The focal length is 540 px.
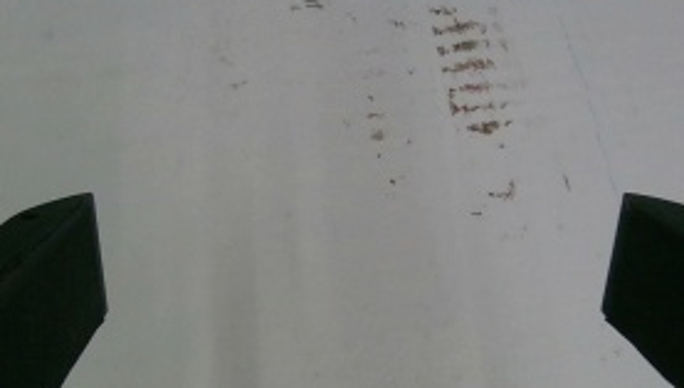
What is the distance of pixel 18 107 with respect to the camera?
213mm

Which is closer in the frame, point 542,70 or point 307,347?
point 307,347

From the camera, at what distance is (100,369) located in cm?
19.3

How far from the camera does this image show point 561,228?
0.835ft

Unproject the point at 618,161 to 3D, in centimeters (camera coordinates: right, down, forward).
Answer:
(13.5, -1.6, 27.3)

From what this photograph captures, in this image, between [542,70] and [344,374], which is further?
[542,70]

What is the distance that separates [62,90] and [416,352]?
0.184m

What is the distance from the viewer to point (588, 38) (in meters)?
0.293

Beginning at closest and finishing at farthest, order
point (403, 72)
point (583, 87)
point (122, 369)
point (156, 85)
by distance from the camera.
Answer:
point (122, 369), point (156, 85), point (403, 72), point (583, 87)

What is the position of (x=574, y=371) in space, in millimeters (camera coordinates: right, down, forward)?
(98, 75, 235)

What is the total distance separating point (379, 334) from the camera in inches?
8.66

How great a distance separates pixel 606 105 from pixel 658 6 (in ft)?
0.263

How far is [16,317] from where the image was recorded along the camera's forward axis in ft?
0.217

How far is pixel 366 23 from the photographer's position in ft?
0.866

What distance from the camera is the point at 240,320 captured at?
20.9cm

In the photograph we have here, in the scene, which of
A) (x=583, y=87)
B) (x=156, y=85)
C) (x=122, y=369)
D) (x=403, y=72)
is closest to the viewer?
(x=122, y=369)

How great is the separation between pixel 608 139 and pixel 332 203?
14.7cm

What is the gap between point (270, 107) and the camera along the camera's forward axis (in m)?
0.239

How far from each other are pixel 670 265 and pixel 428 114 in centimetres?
17.8

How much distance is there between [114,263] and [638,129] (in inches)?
10.17

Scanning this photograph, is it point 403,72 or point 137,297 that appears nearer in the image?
point 137,297

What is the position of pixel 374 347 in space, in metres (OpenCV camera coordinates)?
(0.012, 0.062, 0.218)
